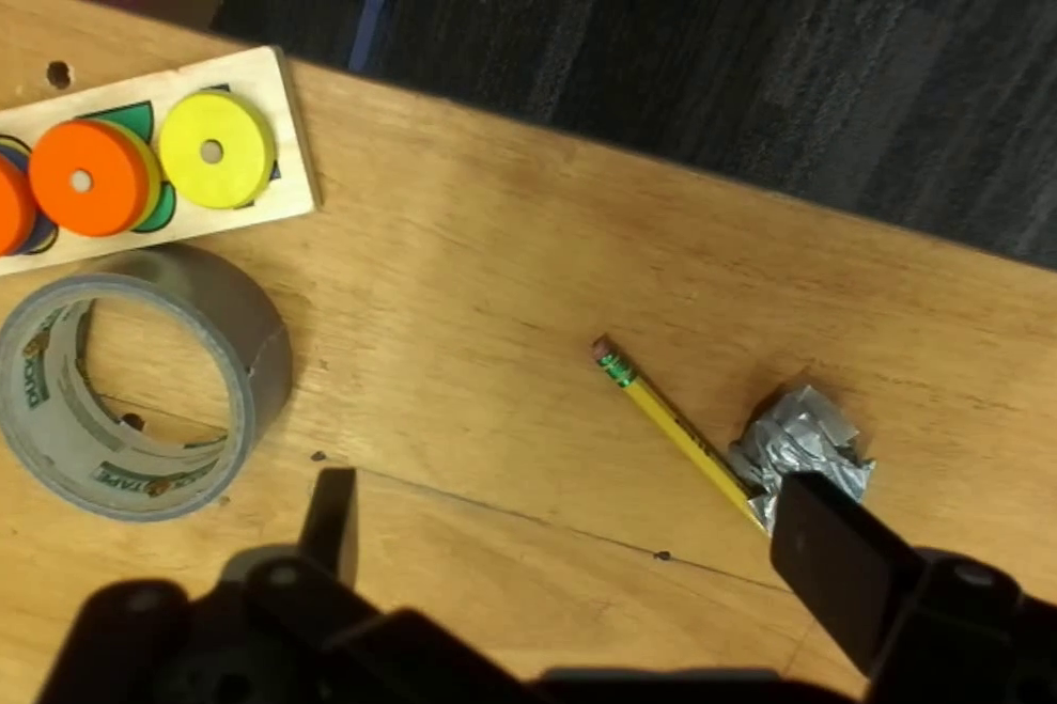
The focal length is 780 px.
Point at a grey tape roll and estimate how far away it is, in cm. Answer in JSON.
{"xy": [140, 479], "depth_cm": 29.2}
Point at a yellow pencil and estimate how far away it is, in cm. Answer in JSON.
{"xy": [615, 364], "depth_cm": 27.9}
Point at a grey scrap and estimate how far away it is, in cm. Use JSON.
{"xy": [799, 436], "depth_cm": 26.9}
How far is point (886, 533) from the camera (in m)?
0.130
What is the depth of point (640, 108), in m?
1.246
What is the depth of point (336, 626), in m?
0.101
